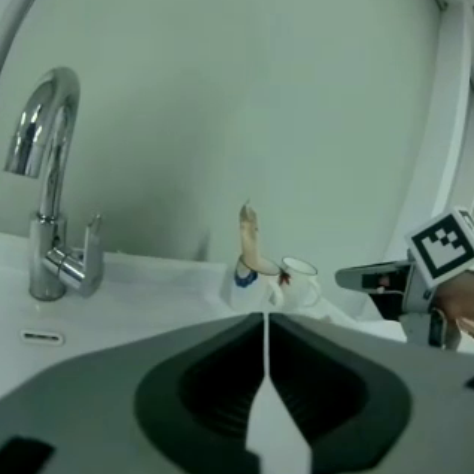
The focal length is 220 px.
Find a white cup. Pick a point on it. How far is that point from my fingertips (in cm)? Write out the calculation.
Where the fingertips would meet: at (284, 308), depth: about 11.0 cm
White cup: at (255, 288), depth: about 35.5 cm
Ahead = object depth - fingertip depth = 35.5 - 11.0 = 24.5 cm
Right of the fingertips: about -3.1 cm
Down from the fingertips: about 8.4 cm
Total distance = sqrt(ahead^2 + right^2 + down^2) = sqrt(24.5^2 + (-3.1)^2 + 8.4^2) = 26.1 cm
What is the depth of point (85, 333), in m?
0.202
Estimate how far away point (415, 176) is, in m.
1.077
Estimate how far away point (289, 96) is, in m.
0.568
